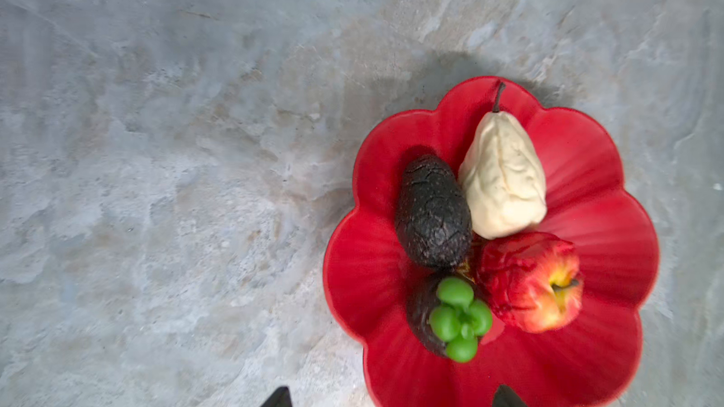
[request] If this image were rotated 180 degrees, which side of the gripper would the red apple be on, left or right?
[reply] Left.
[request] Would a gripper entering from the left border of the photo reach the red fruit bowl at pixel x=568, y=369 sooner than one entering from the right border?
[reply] No.
